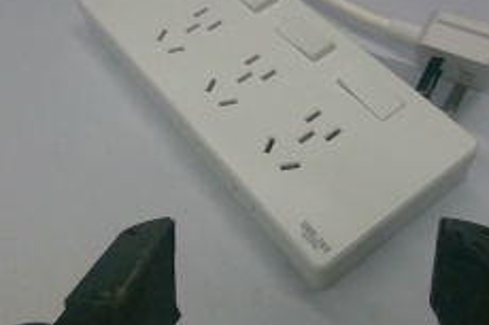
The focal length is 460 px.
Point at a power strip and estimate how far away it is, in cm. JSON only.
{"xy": [334, 151], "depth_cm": 18.8}
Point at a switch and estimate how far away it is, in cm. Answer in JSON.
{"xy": [315, 45], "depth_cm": 21.2}
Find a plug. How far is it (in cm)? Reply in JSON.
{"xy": [462, 47], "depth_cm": 19.5}
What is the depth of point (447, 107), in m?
0.211
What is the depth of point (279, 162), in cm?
18.9
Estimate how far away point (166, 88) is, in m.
0.214
